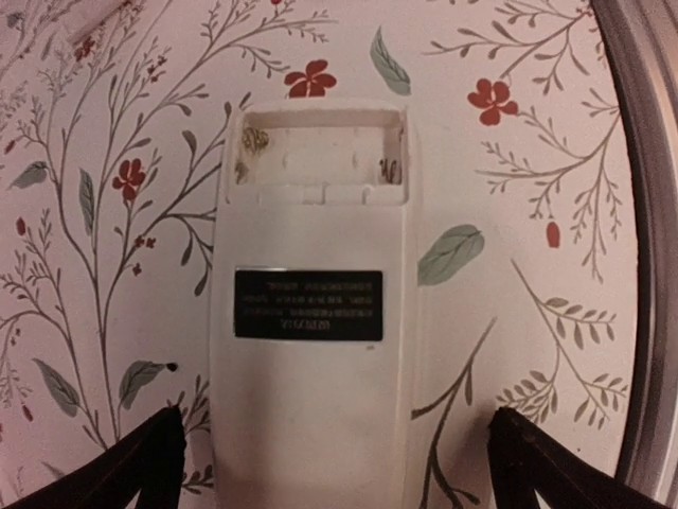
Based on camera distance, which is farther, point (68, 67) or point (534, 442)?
point (68, 67)

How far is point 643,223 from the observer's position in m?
0.10

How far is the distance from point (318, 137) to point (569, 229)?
0.09 metres

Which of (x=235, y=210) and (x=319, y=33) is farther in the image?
(x=319, y=33)

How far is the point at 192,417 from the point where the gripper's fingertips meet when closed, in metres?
0.05

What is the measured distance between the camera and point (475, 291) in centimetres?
10.1

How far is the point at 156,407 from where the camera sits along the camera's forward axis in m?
0.10

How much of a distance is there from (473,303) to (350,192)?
49 millimetres

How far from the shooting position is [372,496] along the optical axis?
0.259 ft

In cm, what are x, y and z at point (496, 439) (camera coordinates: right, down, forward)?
(4.6, 5.5, 8.8)

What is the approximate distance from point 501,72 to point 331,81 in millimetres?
61

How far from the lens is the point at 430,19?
0.377 ft

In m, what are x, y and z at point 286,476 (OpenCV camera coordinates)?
(-0.013, 0.060, 0.082)

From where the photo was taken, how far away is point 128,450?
0.218 feet

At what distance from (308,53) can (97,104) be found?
0.09 m

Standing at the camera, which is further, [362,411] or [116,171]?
[116,171]

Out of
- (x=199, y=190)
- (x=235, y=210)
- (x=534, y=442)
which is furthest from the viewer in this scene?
(x=199, y=190)

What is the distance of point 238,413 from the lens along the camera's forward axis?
8.5 cm

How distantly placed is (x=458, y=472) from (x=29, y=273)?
18.0 cm

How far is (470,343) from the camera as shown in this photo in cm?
9.9

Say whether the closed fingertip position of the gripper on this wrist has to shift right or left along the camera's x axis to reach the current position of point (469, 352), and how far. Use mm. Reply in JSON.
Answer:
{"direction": "right", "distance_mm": 39}

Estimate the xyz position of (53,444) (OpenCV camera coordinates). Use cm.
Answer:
(-11.9, 8.2, 10.5)

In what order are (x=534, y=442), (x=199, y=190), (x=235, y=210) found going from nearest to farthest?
1. (x=534, y=442)
2. (x=235, y=210)
3. (x=199, y=190)

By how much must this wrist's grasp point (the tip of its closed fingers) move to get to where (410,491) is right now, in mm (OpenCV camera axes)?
(23, 24, 0)

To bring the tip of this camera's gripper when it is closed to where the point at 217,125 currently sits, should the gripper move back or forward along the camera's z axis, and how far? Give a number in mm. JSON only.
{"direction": "forward", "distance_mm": 21}

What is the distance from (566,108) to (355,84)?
0.08 meters

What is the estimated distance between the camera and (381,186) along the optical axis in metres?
0.09
